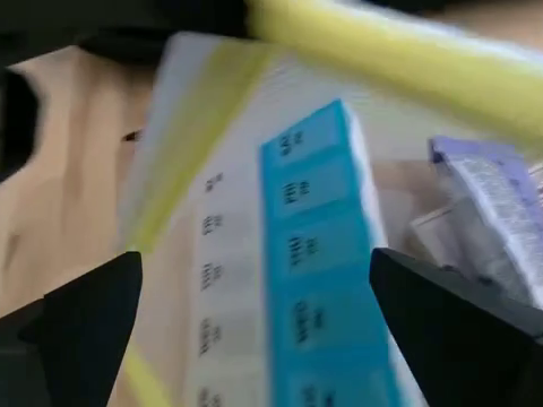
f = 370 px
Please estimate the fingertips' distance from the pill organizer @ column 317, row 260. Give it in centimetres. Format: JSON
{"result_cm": 3.4}
